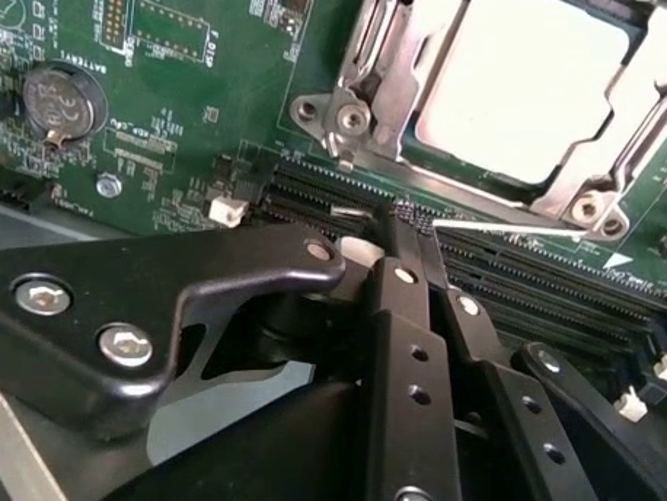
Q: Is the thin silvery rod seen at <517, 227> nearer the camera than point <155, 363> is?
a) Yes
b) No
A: b
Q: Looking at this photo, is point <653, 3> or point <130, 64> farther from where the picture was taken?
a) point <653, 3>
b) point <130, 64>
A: b
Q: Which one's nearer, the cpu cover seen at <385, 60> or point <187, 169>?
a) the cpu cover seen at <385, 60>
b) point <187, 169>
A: a
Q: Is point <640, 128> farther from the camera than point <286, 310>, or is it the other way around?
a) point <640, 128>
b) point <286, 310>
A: a
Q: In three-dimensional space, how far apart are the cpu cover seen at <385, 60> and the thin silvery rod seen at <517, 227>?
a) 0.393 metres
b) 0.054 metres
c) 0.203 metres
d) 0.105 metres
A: b
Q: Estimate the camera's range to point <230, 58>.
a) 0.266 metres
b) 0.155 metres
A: b
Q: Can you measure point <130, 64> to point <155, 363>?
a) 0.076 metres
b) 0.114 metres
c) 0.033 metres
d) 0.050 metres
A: b
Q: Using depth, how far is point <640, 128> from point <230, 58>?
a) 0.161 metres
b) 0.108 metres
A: b
